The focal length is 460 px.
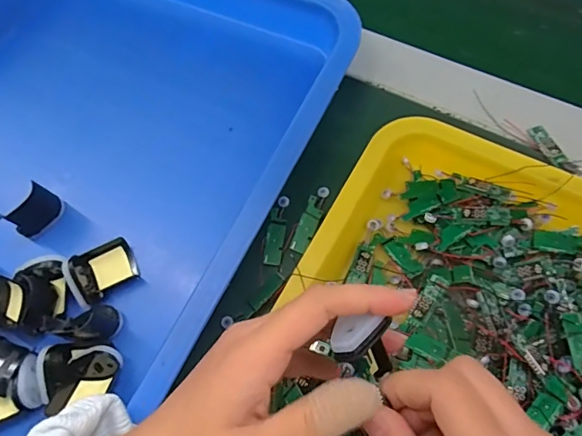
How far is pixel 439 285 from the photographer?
285 millimetres

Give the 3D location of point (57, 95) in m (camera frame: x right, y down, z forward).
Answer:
(-0.243, -0.127, 0.495)

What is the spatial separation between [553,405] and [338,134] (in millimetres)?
237

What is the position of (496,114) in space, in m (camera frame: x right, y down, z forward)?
(0.156, -0.079, 0.348)

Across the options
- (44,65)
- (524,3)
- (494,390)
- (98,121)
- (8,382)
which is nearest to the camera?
(494,390)

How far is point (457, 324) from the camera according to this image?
0.284 m

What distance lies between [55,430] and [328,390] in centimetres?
13.5

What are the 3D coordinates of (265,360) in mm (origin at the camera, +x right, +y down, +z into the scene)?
(-10, 56, 181)

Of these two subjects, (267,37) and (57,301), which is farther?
(267,37)

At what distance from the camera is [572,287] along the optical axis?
28.7 cm

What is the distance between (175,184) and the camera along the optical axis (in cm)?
60.4

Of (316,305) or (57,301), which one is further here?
(57,301)

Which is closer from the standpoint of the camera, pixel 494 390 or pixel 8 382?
pixel 494 390

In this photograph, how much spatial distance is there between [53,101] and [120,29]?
0.344 ft

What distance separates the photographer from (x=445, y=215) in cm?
31.2

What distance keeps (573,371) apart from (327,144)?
22.7 cm

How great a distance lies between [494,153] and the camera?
12.13 inches

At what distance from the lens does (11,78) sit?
1.490 feet

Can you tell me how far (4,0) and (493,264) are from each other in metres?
0.464

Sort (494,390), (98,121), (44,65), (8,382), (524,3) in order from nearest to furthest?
(494,390) < (8,382) < (524,3) < (44,65) < (98,121)

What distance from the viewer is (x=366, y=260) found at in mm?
312

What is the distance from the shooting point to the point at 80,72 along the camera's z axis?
0.503 metres

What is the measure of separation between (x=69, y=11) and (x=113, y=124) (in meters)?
0.128
